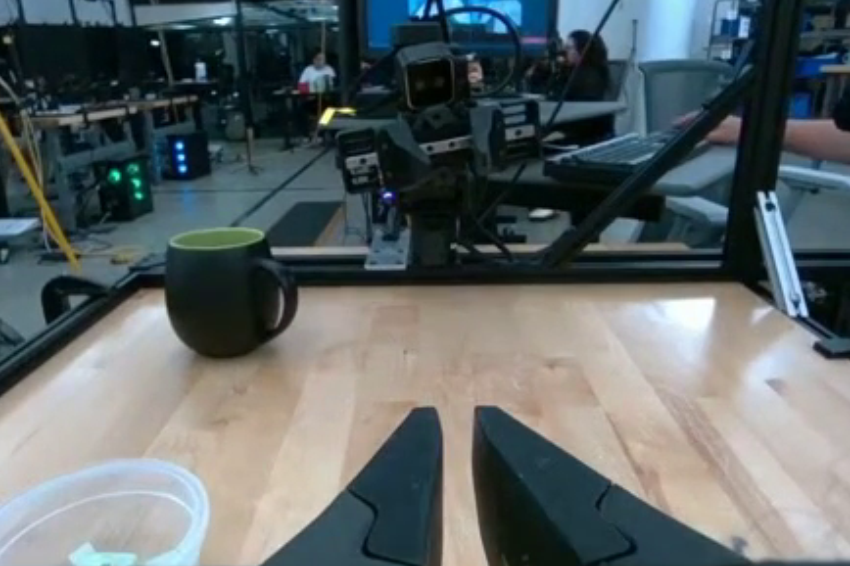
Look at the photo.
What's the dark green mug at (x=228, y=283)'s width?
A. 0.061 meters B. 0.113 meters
B. 0.113 meters
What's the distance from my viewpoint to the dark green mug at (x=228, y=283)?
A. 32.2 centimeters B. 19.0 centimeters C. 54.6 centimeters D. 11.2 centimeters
C. 54.6 centimeters
